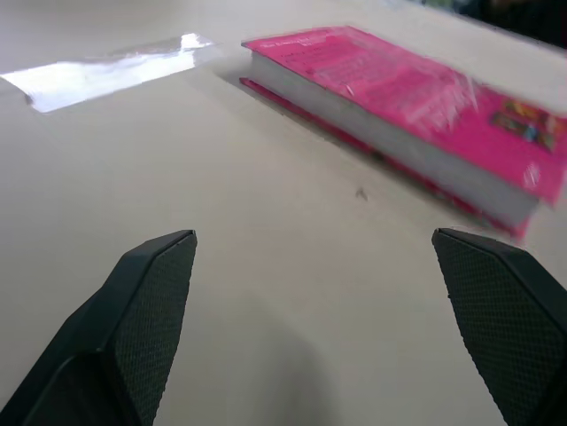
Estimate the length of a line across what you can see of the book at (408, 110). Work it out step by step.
Actual size ≈ 20.6 cm
Endpoints: (263, 38), (561, 187)
Apparent size = √((561 - 263)² + (187 - 38)²) = 333 px
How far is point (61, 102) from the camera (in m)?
0.20
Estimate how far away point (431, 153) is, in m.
0.19
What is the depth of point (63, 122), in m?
0.18
